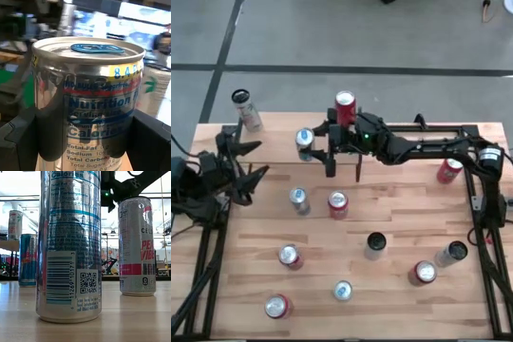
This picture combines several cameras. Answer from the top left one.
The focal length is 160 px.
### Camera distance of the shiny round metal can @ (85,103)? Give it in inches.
Around 2.6 inches.

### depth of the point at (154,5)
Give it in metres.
Around 3.588 metres.

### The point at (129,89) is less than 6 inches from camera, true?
Yep.

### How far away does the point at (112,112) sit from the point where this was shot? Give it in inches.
Around 2.8 inches.

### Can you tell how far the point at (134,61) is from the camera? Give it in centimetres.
Around 7.0 centimetres.

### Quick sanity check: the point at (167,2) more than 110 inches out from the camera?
Yep.

